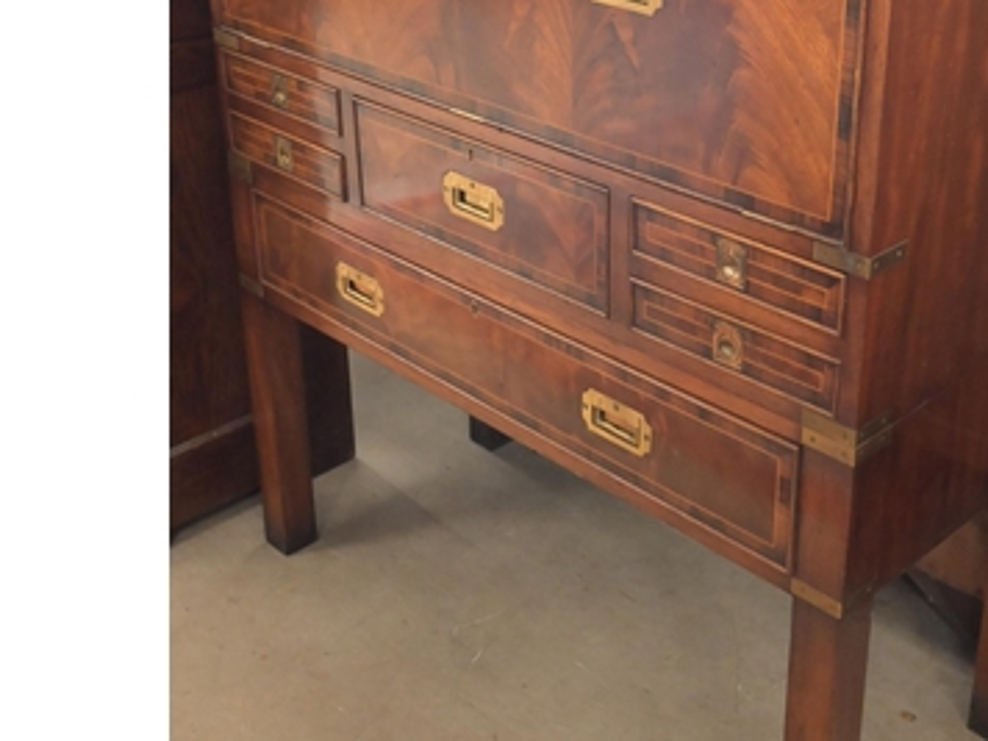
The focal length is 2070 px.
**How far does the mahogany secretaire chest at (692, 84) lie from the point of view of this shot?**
That's 1862 mm.

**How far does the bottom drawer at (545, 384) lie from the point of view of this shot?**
That's 2139 mm.

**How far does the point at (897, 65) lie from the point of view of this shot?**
That's 1746 mm.

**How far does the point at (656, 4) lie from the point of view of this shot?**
That's 1861 mm.

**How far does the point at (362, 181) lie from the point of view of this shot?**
That's 2266 mm.

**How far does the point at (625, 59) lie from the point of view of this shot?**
That's 1910 mm.

